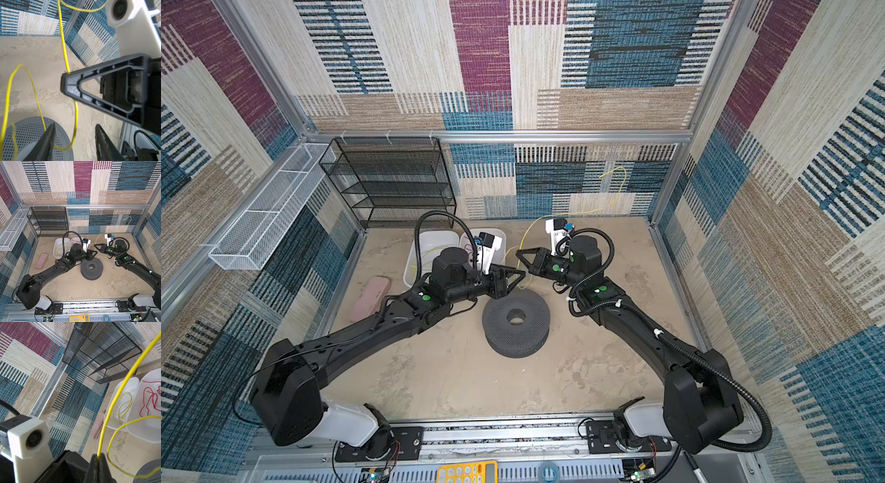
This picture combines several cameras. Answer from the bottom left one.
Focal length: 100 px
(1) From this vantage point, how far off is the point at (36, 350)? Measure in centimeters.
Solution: Approximately 70.1 cm.
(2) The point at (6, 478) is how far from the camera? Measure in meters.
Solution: Approximately 0.176 m.
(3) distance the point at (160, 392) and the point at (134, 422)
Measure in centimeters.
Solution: Approximately 14.7 cm.
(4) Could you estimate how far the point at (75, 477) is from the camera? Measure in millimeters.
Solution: Approximately 144 mm.
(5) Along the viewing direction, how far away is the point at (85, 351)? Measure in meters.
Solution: Approximately 0.689 m.
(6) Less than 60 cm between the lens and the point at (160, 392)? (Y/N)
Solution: Y.
